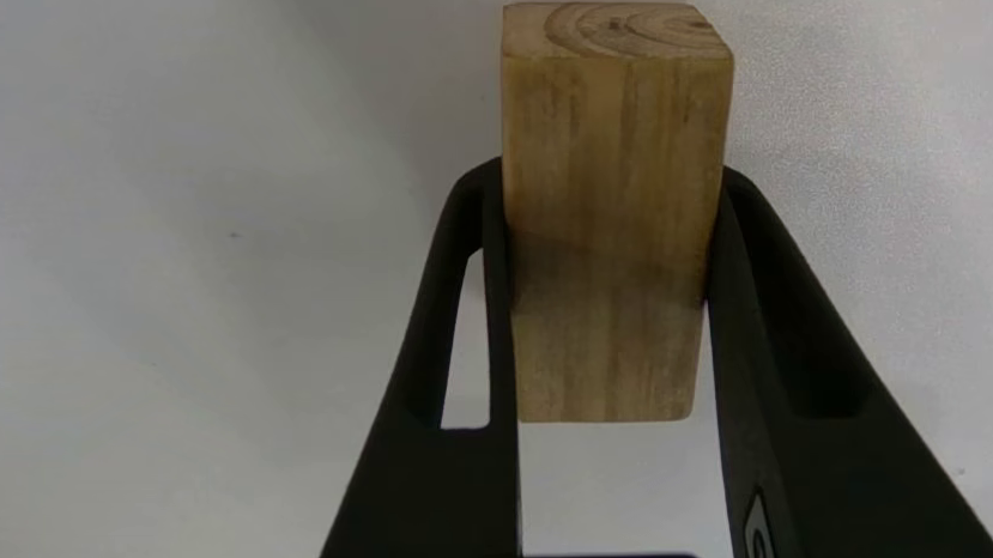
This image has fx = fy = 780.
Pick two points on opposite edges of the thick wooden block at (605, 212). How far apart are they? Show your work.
Physical size ≈ 2.8 cm
Endpoints: (506, 212), (715, 212)
Apparent size = 715 - 506 = 209 px
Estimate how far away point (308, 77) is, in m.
0.122
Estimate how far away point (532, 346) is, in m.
0.113
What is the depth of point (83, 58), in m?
0.118
